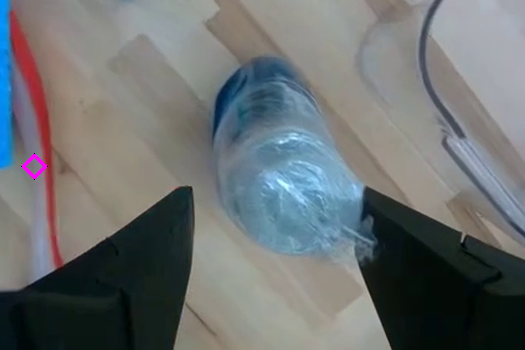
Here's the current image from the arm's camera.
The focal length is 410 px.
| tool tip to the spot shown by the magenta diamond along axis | 127 millimetres |
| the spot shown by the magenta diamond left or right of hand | left |
